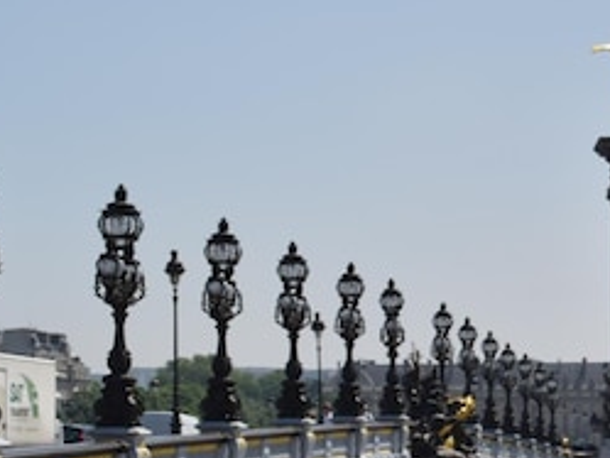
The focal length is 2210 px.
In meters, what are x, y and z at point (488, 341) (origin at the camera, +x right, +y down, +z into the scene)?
(5.22, 3.21, 62.95)

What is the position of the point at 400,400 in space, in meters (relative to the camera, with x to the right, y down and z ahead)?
(1.97, 3.53, 45.45)

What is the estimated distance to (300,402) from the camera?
32515 mm

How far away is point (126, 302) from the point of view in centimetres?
2078

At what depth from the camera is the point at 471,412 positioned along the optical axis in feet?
159

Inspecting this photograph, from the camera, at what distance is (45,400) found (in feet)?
156

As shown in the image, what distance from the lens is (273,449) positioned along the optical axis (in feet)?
97.8

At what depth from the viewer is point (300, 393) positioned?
3271 cm

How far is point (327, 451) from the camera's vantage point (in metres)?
34.2

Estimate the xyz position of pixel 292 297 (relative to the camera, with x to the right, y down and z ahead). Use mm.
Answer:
(-175, 977, 31438)

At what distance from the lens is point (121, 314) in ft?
67.8

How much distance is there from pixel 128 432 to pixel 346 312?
641 inches

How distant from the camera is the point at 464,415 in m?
46.9

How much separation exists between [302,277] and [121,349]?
1115 centimetres
